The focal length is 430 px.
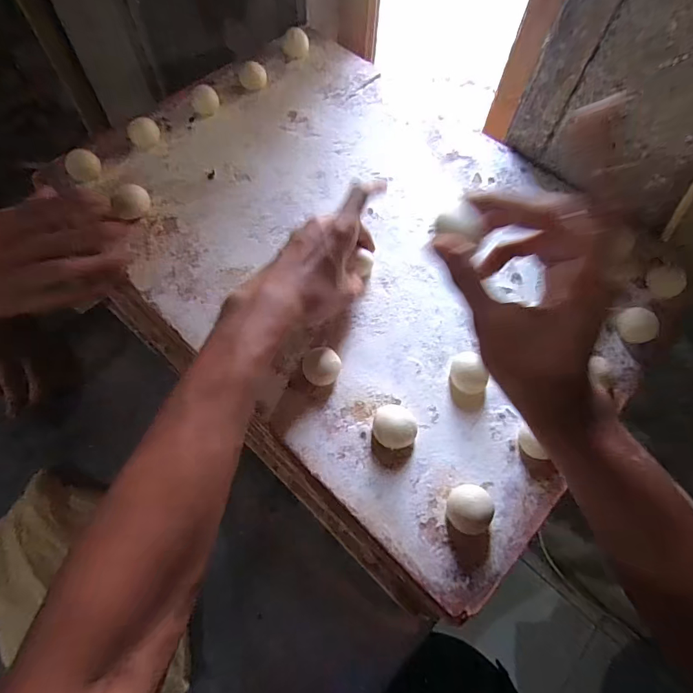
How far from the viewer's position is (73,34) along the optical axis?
1230 mm

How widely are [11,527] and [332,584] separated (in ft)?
1.268

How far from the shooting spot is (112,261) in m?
0.424

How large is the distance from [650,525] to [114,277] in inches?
18.73

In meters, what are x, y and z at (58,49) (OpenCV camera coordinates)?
(-0.821, -0.847, 1.224)

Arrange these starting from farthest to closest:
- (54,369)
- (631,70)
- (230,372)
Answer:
(54,369)
(631,70)
(230,372)

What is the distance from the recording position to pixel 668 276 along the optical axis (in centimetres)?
41.4

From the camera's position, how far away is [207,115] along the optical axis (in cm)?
52.2

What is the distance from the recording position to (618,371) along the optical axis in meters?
0.386

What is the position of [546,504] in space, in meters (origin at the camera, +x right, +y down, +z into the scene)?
(0.155, 0.123, 0.333)

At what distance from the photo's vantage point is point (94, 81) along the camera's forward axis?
1327 millimetres

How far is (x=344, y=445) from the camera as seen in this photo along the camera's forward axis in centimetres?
35.1

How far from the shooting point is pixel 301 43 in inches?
22.54

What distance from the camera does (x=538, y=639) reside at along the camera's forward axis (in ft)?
3.808

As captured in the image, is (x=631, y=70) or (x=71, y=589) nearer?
(x=71, y=589)

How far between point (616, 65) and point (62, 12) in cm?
146.2

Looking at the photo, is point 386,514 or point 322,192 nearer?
point 386,514

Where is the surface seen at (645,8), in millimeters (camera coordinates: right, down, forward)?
(250, -283, 359)

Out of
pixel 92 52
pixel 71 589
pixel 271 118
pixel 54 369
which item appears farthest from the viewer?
pixel 92 52

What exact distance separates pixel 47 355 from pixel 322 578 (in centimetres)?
47.3

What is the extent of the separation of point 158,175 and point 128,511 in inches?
15.26

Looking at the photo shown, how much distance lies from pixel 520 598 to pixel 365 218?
4.010 feet

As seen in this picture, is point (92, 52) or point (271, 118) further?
point (92, 52)
